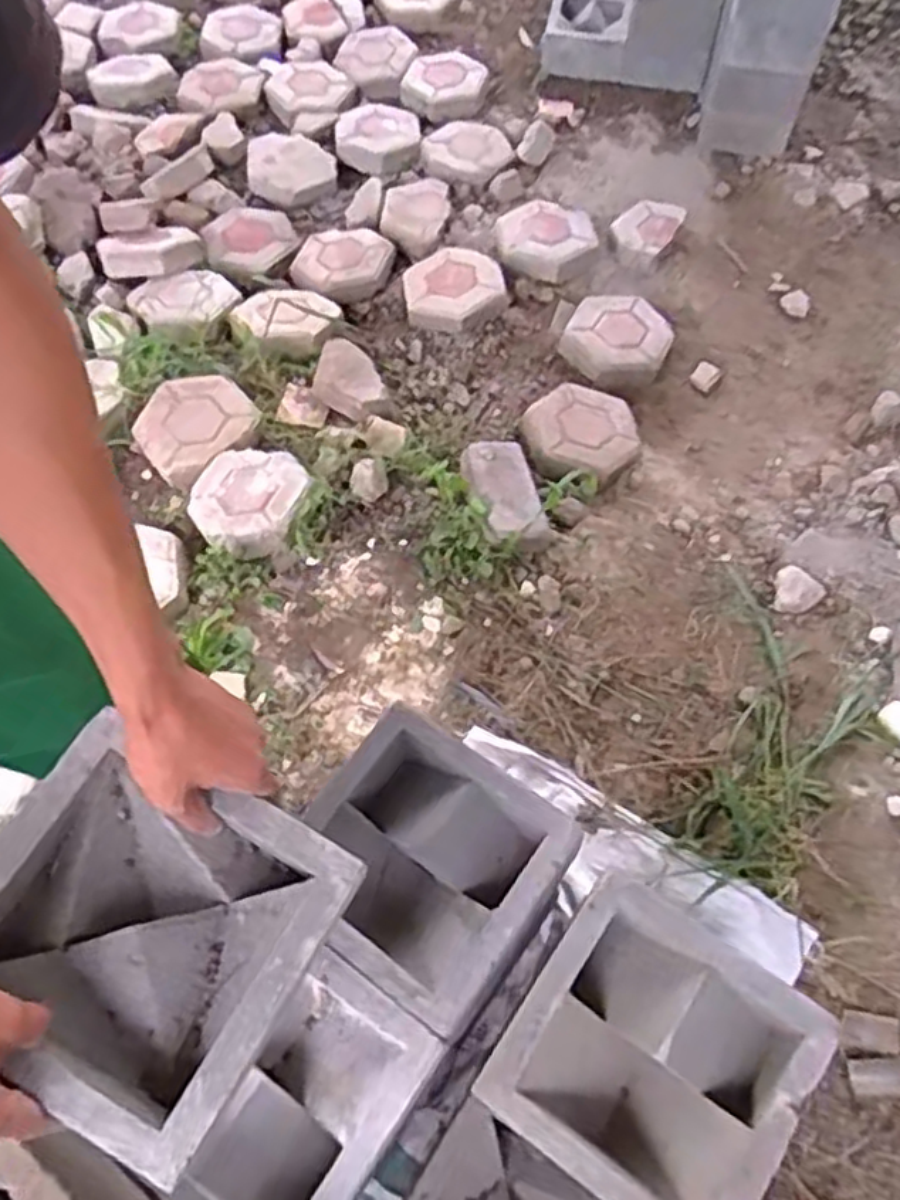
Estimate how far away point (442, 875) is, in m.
0.705
